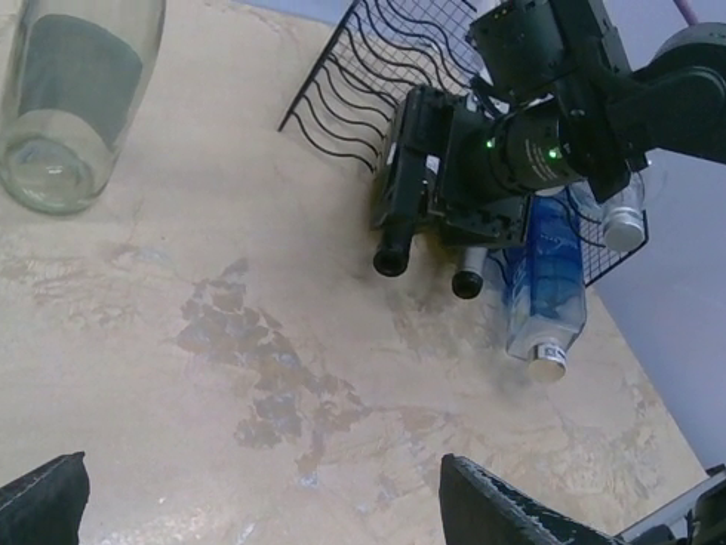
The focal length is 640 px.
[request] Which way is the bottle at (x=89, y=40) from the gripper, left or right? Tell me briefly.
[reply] In the photo, the bottle at (x=89, y=40) is found to the left of the gripper.
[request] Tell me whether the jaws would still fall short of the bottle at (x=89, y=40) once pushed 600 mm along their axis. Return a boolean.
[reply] false
